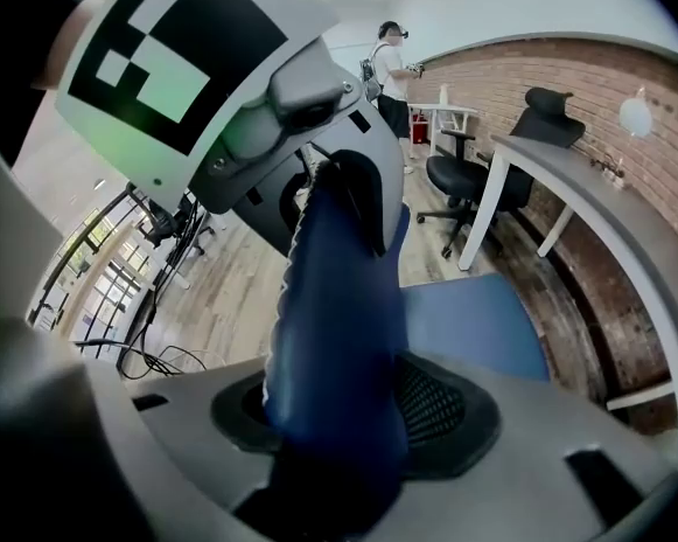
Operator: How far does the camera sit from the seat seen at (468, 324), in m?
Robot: About 0.398 m
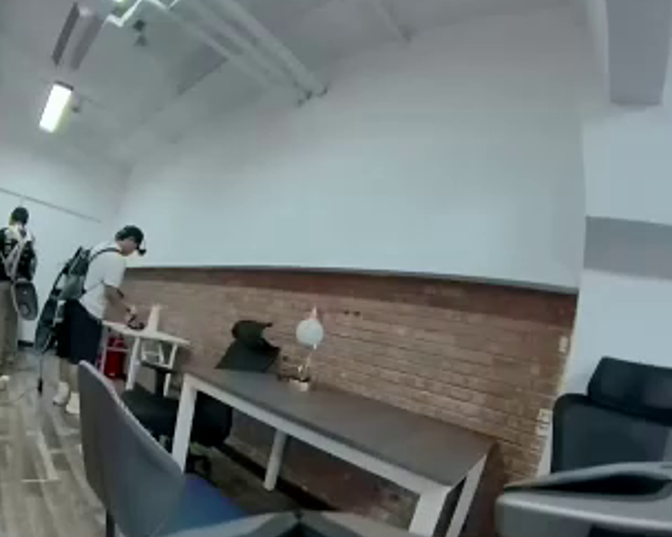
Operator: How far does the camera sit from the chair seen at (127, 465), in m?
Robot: About 0.498 m
